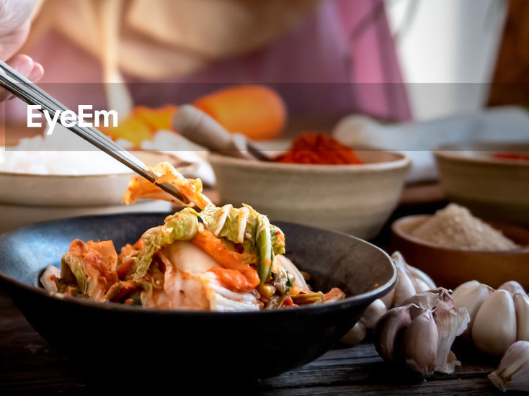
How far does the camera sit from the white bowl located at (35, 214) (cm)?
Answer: 46.7 cm
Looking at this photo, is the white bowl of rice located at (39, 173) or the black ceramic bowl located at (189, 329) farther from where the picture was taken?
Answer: The white bowl of rice
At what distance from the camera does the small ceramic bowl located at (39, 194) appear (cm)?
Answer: 46.2 cm
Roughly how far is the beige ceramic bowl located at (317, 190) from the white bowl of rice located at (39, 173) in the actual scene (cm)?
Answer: 16.2 cm
